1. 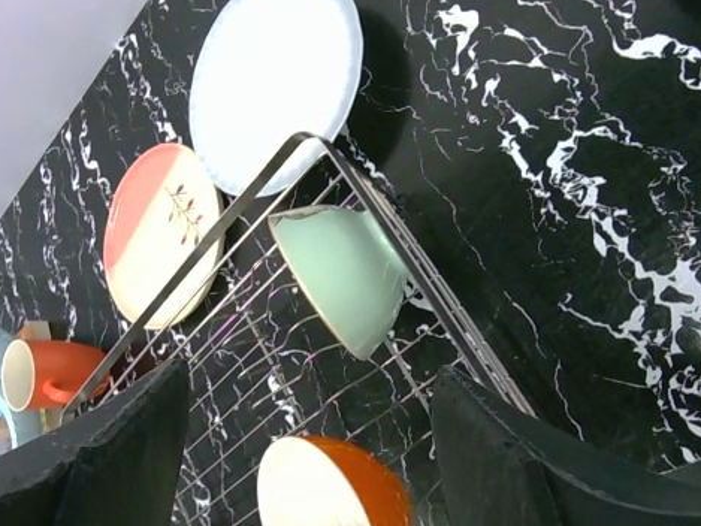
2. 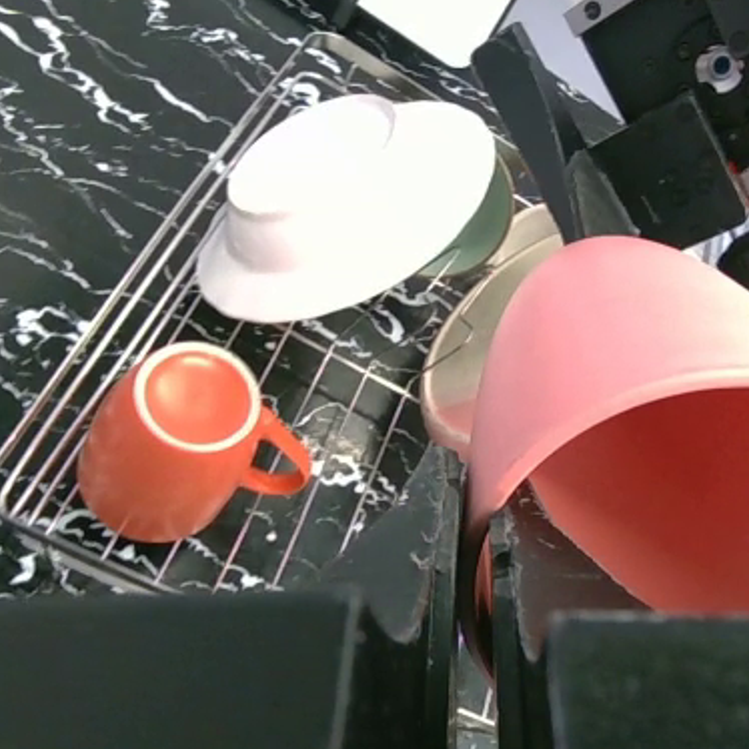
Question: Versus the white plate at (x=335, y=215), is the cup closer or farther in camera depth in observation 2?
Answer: closer

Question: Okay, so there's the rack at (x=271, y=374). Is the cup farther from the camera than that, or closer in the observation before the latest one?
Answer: closer

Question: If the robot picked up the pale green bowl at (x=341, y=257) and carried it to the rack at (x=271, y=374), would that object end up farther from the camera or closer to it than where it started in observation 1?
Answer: farther

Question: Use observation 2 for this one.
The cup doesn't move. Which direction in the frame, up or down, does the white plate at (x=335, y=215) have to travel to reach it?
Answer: down

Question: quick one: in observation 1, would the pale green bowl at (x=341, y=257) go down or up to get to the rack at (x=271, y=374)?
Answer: down

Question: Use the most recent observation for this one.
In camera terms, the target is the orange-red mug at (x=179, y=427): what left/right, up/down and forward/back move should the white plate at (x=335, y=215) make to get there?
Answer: left 5.5 centimetres, down 11.3 centimetres, back 8.3 centimetres

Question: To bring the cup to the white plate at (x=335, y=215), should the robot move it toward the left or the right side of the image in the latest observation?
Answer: left

